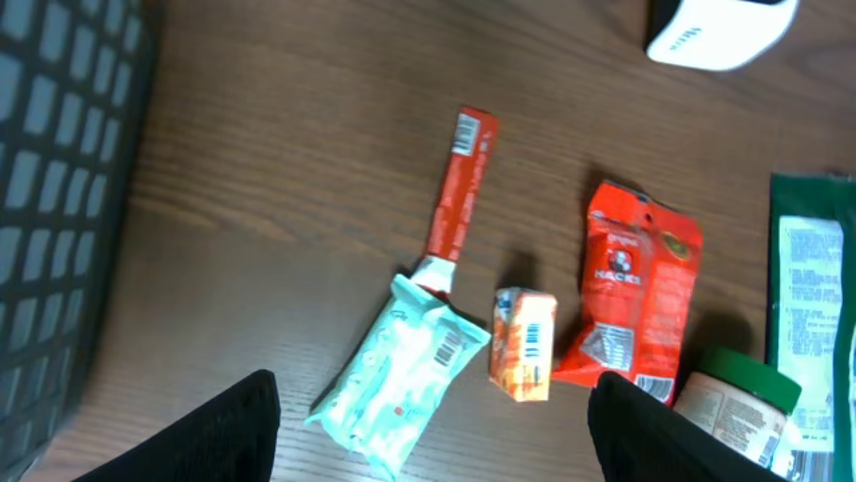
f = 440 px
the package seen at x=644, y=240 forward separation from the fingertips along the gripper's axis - 22 centimeters
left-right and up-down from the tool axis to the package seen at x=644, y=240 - Right by 16 centimeters, then down by 7 centimeters
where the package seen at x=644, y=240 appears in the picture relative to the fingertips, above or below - Above
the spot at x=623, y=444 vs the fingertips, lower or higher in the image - Lower
